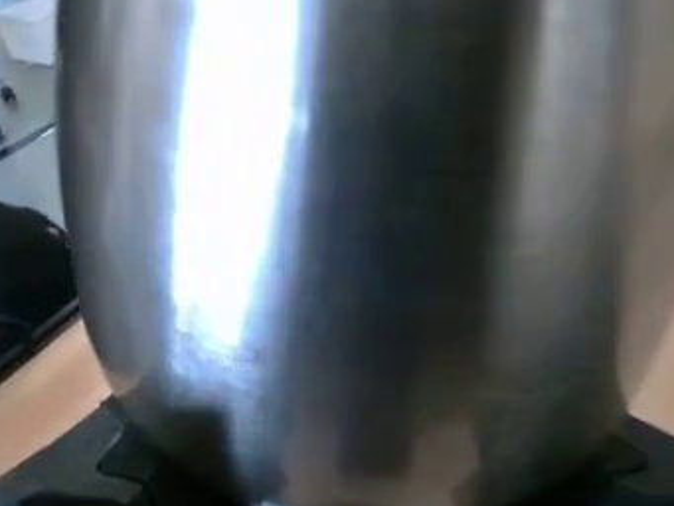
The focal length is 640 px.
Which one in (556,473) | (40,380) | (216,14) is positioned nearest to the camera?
(216,14)

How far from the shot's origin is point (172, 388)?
0.193 feet

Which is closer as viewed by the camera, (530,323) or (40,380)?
(530,323)

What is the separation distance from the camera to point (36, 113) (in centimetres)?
183.8

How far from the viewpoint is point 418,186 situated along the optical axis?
0.047 m

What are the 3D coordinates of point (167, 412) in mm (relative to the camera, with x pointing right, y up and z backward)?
(-17, -15, -61)

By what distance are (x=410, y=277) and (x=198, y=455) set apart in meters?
0.030

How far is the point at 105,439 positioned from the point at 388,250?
38 millimetres

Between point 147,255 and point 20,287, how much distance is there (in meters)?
0.483

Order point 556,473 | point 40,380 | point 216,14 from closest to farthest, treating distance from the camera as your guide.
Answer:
1. point 216,14
2. point 556,473
3. point 40,380

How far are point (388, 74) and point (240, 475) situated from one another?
0.129 feet

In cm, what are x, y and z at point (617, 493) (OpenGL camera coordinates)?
(2.4, -2.1, -5.9)

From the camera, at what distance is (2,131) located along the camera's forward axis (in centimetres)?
175.7

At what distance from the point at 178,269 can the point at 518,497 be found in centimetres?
4.1

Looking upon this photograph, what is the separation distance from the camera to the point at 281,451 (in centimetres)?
5.7

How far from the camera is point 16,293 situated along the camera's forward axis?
0.473m

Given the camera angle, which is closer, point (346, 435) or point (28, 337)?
point (346, 435)

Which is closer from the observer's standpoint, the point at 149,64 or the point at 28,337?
the point at 149,64

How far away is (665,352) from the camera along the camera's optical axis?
0.333 m

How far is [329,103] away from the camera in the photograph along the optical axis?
4.5 centimetres

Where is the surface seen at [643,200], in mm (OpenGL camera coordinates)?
(23, 4, -52)

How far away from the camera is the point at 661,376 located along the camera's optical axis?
0.320 metres
